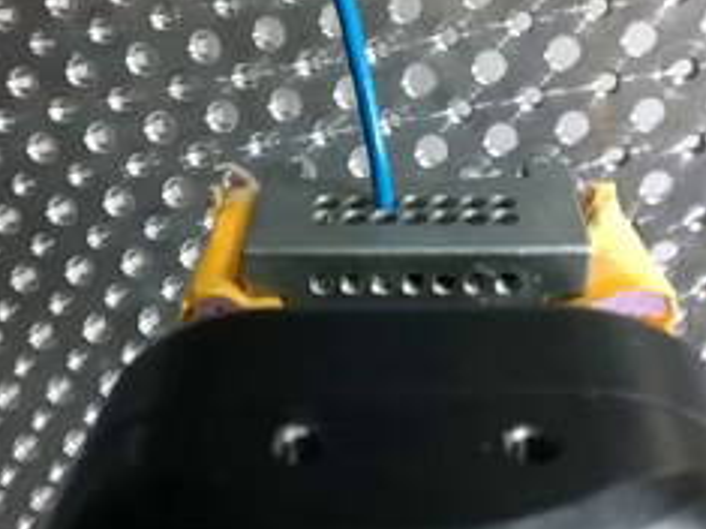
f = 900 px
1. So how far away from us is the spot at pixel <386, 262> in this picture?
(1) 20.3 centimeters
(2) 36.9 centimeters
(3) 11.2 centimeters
3
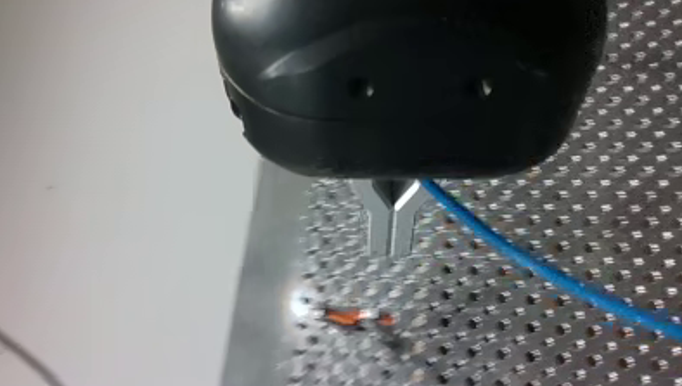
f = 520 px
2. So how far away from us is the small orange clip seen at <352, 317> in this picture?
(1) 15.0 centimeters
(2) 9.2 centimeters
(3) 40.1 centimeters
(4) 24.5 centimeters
3
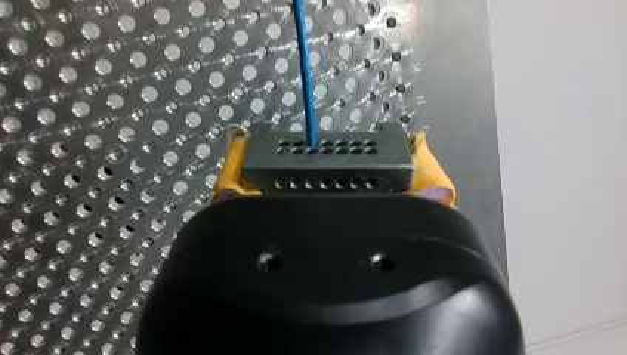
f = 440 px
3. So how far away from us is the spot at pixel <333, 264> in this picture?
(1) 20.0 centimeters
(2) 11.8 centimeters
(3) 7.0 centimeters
3
